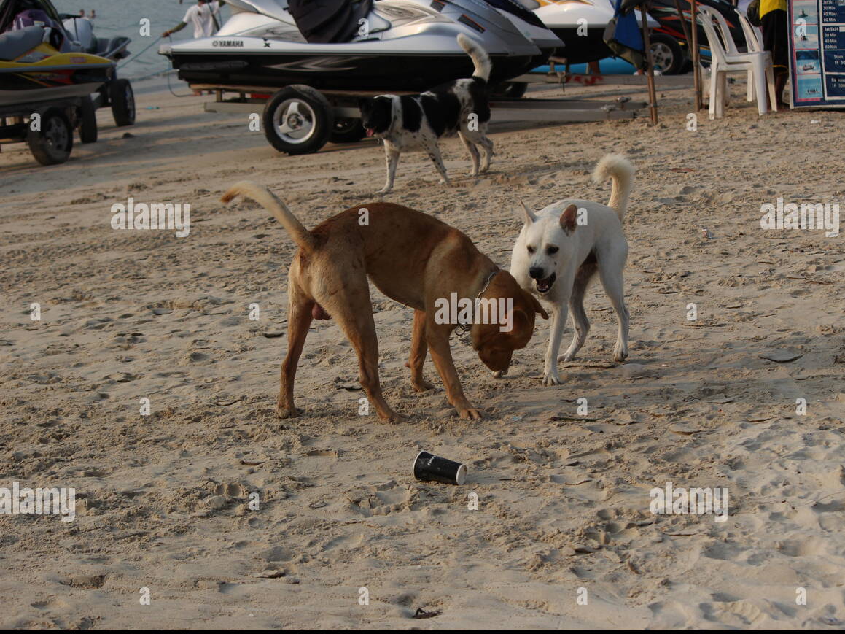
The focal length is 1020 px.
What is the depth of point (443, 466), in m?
4.559
